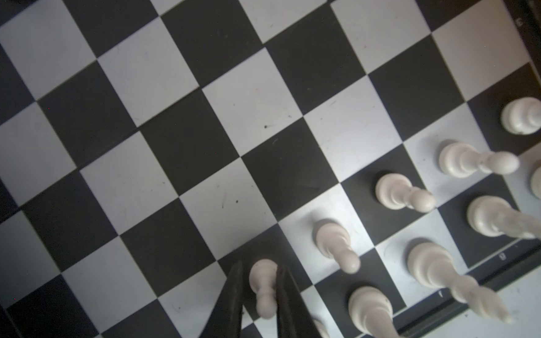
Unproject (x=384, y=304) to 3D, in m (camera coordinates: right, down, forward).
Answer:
(0.053, 0.059, 0.103)

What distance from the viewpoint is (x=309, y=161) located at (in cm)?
10.3

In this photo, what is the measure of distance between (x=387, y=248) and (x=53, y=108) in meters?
0.177

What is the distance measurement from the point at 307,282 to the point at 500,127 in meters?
0.119

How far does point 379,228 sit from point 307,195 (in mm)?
40

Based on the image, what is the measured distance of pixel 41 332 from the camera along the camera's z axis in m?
0.105

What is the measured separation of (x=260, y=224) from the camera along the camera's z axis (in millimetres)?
105

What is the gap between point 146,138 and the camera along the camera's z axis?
98 millimetres

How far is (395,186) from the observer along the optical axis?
99mm

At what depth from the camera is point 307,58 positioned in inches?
3.88

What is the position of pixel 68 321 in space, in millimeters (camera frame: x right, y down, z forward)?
(-104, 74, 105)

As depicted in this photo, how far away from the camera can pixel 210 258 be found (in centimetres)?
10.5

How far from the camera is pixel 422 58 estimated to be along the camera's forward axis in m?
0.102

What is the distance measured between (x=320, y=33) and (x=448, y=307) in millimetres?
143

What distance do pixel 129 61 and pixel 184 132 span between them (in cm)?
4.1

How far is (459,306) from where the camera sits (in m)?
0.113

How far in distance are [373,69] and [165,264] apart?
0.449 feet

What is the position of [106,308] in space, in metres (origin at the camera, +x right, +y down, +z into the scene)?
(-0.084, 0.067, 0.105)
